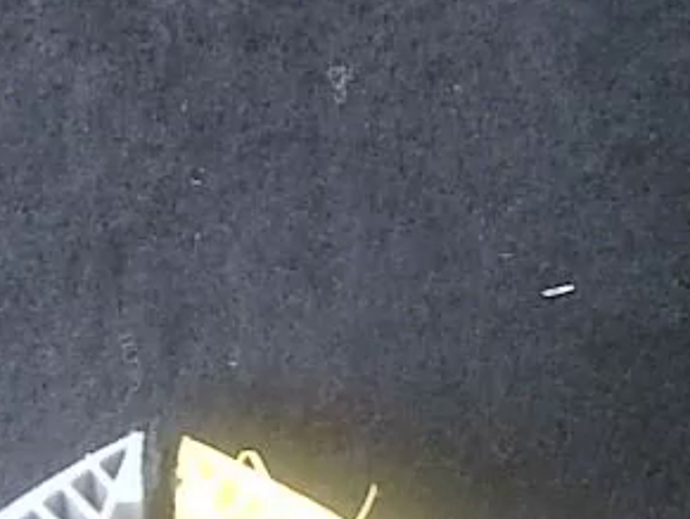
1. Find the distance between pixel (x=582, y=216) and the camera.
6.5 inches
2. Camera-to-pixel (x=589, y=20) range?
6.7 inches
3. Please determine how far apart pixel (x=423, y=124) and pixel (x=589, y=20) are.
1.2 inches
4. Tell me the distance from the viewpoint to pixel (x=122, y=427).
6.3 inches
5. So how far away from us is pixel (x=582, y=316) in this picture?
6.4 inches
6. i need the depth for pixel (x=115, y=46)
6.8 inches
